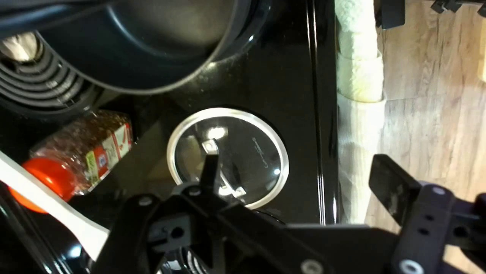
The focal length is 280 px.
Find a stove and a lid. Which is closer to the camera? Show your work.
Stove: at (270, 82), depth ≈ 34.7 cm
Lid: at (225, 131), depth ≈ 38.2 cm
Depths: 34.7 < 38.2
Answer: stove
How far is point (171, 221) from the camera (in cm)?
11.2
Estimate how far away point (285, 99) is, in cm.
35.5
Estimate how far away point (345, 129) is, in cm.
45.1
